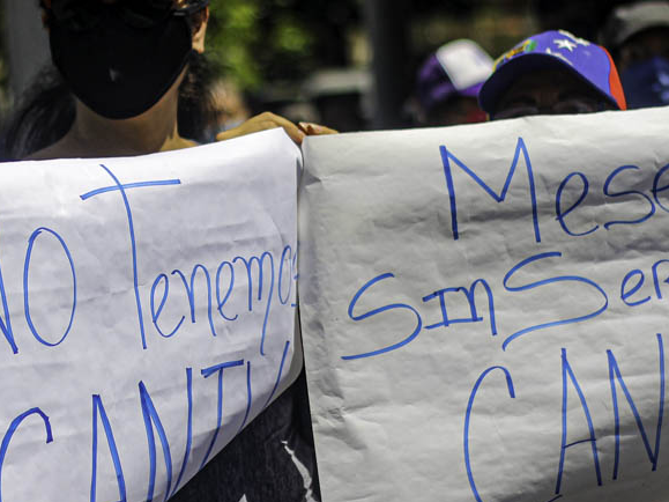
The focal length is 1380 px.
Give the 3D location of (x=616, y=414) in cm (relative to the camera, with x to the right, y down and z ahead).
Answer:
(43, 25, 215)

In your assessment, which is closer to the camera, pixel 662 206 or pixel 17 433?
pixel 17 433

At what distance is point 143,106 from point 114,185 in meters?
0.25

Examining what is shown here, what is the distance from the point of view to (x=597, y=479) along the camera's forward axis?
2.12 m

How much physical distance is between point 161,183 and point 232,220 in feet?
0.41

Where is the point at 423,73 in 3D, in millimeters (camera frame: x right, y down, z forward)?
(359, -721, 5690)

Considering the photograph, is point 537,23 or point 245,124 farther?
point 537,23

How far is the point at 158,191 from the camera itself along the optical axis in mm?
2053

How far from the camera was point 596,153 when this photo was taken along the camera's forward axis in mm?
2174

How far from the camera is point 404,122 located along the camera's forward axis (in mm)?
7380

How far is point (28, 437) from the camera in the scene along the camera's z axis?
1856 millimetres

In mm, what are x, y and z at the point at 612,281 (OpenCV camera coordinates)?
(428, 48, 2180)

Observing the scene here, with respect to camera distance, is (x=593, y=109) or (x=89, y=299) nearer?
(x=89, y=299)

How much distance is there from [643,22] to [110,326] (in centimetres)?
270

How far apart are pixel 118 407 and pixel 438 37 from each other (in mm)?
57125

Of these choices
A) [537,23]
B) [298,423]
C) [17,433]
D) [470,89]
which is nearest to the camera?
[17,433]

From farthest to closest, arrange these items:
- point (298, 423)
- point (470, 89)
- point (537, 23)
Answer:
point (537, 23), point (470, 89), point (298, 423)

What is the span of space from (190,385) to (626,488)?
0.68 m

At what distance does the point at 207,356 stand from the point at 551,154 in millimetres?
615

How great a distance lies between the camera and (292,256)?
84.8 inches

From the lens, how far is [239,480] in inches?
82.0

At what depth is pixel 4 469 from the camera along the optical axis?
6.00 feet

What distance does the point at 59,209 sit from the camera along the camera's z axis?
1.95 meters
